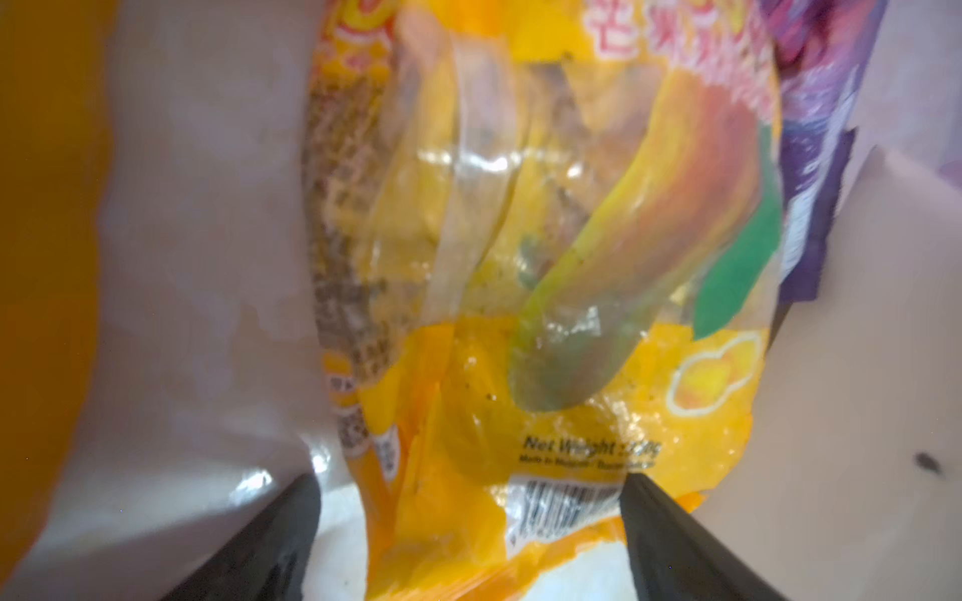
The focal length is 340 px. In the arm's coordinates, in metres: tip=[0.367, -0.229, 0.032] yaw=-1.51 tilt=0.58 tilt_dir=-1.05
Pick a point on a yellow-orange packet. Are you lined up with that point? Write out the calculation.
Yellow-orange packet: at (546, 261)
Spot straight below the gripper: (465, 494)
Offset right in the picture ~ 0.005 m
Offset up in the picture ~ 0.063 m
Picture right, in the arm's axes = (cos(yaw), sin(yaw)) = (cos(-1.51), sin(-1.51)) = (0.061, -0.998)
Picture up, in the arm's axes = (-sin(yaw), cos(yaw)) = (0.998, 0.061)
Move = offset right * picture right + offset up * picture up = 0.005 * (0.061, -0.998) + 0.063 * (0.998, 0.061) = (0.063, -0.001) m
New position = tip + move = (0.367, -0.229) + (0.063, -0.001) = (0.430, -0.230) m
Distance to move = sqrt(0.063**2 + (-0.001)**2) = 0.063 m
Lined up (within 0.02 m)? 0.063 >= 0.02, so no
